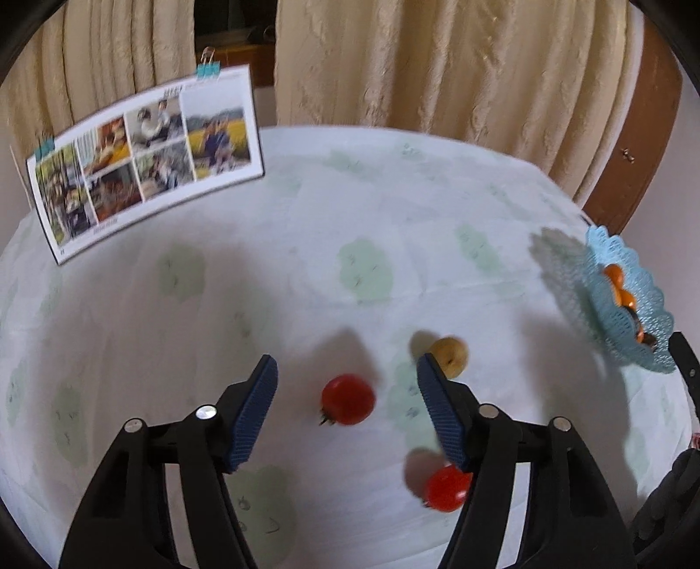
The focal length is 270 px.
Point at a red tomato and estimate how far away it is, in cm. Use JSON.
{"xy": [348, 398], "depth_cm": 12.8}
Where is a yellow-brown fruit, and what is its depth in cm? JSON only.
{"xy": [450, 356], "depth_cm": 14.9}
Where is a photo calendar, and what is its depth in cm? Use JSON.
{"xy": [145, 153], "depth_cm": 19.7}
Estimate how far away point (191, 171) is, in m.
0.240
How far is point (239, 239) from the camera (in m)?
0.221
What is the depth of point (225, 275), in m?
0.195
